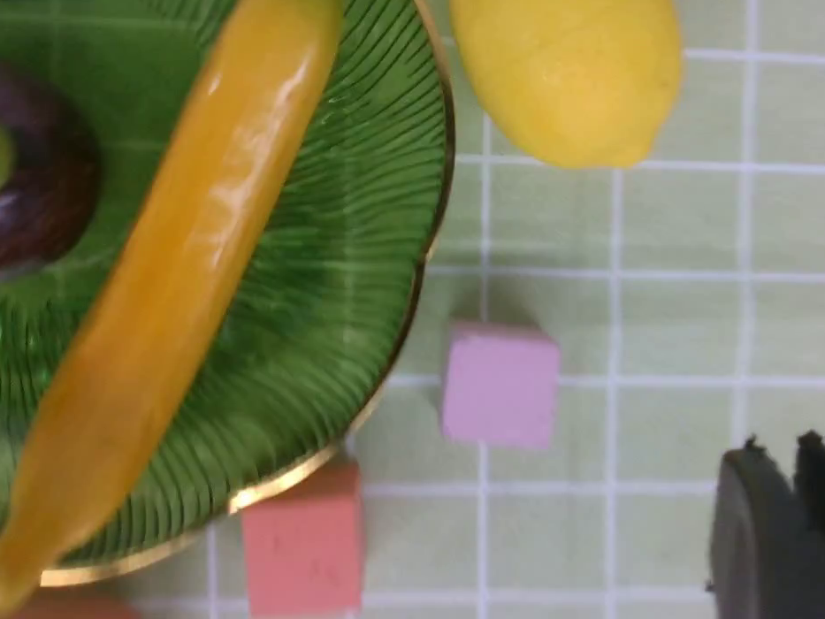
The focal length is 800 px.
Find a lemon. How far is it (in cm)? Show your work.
Position in the image: (569, 45)
Endpoints: (468, 75), (682, 75)
Span in pixels = 682 − 468 = 214 px
True span ≈ 7.2 cm
Distance = focal length × true span / span in pixels = 800 × 7.2 / 214 = 26.9 cm
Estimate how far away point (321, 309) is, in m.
0.281
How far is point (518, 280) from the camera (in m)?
0.300
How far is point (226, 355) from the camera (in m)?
0.283
